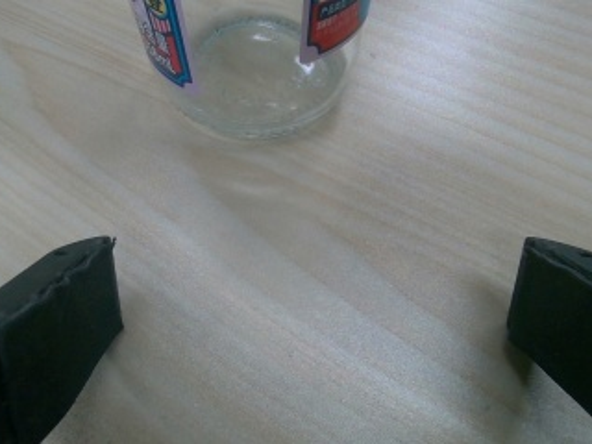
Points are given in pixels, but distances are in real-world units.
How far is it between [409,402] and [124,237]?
83 millimetres

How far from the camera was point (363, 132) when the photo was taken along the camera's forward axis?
12.8cm

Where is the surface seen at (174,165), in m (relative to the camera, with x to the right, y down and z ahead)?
(-0.036, -0.017, 0.119)

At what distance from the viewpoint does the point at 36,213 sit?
0.11 m

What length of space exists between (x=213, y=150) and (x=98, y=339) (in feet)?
0.22

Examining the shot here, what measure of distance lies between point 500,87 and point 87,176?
136mm

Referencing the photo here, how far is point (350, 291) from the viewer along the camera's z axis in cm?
10.5

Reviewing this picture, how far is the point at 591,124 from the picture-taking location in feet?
0.44

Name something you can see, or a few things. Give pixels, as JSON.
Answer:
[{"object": "clear bottle", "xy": [261, 73]}]

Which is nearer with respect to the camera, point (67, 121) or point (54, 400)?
point (54, 400)

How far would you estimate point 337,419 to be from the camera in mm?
91

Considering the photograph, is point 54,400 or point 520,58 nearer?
point 54,400

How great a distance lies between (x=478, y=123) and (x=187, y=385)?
0.12m

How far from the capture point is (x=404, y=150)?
12.5cm

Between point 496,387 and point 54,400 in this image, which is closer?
point 54,400

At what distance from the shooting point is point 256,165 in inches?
4.74

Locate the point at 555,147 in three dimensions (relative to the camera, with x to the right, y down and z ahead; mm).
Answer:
(81, -23, 129)

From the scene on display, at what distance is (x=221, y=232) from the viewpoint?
0.11 meters
